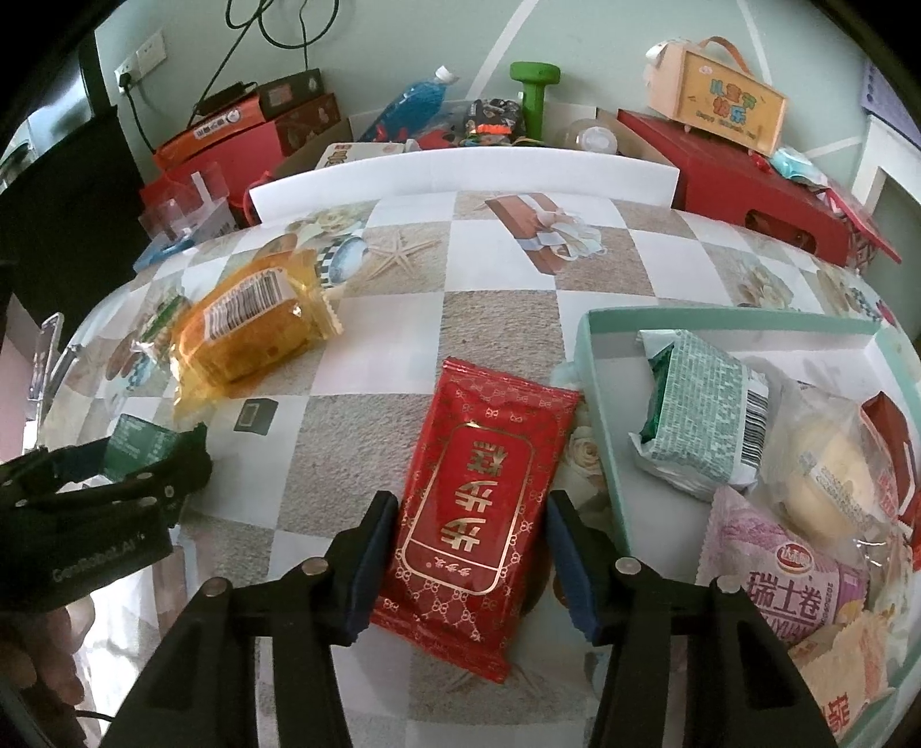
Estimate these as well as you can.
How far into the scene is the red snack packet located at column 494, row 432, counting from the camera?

Around 13.3 cm.

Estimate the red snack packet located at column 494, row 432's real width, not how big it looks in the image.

Something like 4.7 cm.

